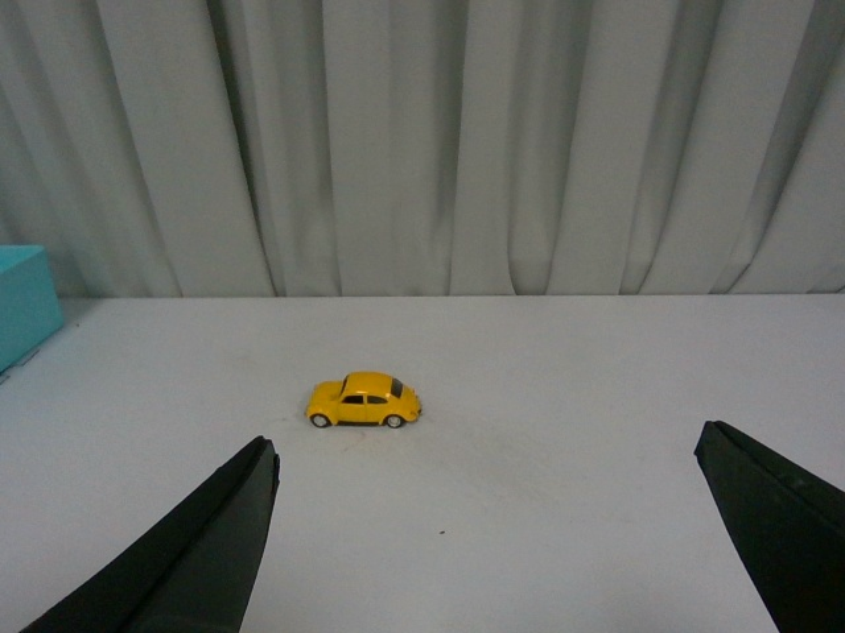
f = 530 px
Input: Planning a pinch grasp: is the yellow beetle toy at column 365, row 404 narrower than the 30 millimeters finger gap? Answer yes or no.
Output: No.
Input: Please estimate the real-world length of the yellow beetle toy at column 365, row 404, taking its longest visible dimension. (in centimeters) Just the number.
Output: 9.8
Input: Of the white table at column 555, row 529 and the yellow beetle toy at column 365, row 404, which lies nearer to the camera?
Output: white table
